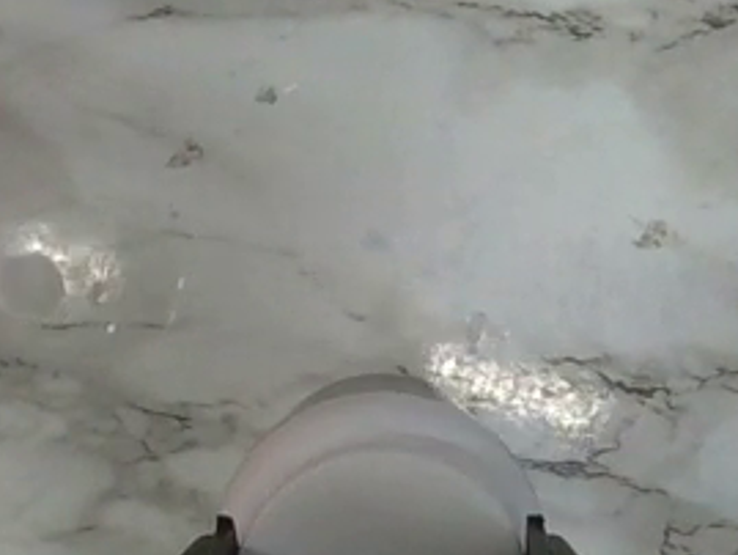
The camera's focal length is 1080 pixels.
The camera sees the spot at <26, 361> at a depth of 23.5 cm.
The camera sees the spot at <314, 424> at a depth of 14.5 cm.
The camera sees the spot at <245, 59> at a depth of 23.9 cm.
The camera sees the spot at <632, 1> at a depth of 24.2 cm.
